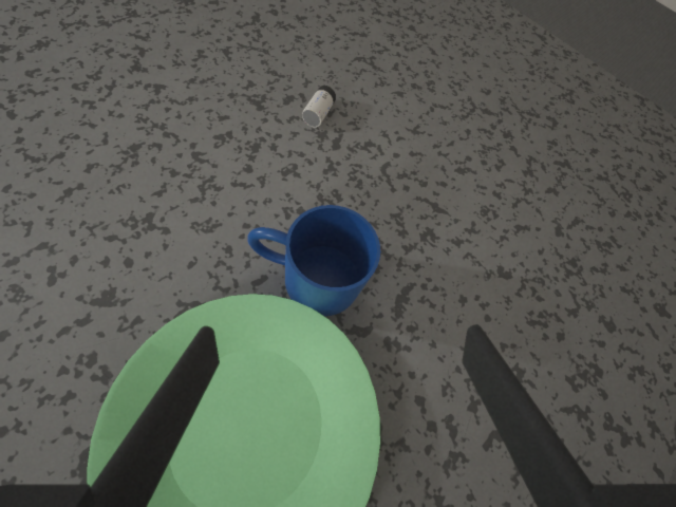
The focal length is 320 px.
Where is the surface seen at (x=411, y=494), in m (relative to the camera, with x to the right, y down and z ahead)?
(0.060, 0.197, 0.263)

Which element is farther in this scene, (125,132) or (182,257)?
(125,132)

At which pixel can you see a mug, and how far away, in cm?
(323,257), 33.5 cm

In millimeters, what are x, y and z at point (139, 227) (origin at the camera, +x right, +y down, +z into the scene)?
(-198, -26, 322)

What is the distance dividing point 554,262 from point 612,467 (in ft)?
0.673

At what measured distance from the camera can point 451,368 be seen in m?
0.312

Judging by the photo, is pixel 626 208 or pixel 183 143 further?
pixel 626 208

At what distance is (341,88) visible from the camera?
45.3 cm

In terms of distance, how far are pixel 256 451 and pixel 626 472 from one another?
13.20 inches

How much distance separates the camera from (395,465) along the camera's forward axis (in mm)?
270

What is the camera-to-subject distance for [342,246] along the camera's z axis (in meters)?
0.331

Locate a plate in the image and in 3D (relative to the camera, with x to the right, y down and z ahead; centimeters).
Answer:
(256, 410), at (-6.8, 13.0, 26.8)

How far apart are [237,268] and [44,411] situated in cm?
18.0

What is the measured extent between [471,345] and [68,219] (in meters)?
0.379

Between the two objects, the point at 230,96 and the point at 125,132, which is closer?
the point at 125,132

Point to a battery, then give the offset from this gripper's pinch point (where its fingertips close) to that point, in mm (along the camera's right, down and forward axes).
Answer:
[319,106], offset (-23, -208, 300)

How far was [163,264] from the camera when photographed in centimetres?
31.0

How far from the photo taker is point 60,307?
28.1 centimetres

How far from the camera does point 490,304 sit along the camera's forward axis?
0.347 metres

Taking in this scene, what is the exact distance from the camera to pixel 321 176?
38.3 centimetres
